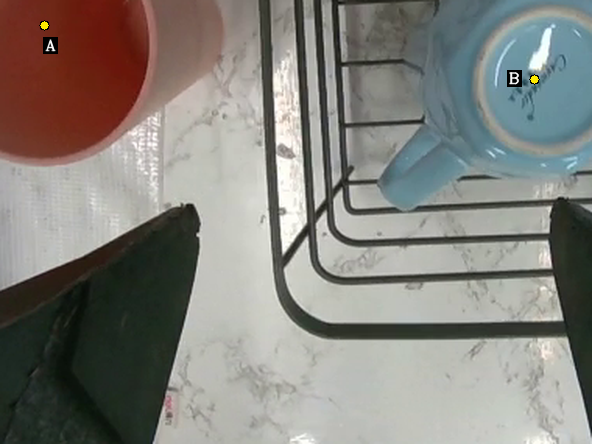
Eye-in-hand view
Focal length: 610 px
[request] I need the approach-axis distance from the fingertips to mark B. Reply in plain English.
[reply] 58 millimetres.
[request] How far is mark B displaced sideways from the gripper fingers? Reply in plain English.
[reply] It's 51 millimetres to the right.
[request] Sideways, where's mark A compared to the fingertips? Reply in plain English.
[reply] 143 millimetres to the left, roughly.
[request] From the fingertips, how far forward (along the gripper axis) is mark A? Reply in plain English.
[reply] It's 126 millimetres.
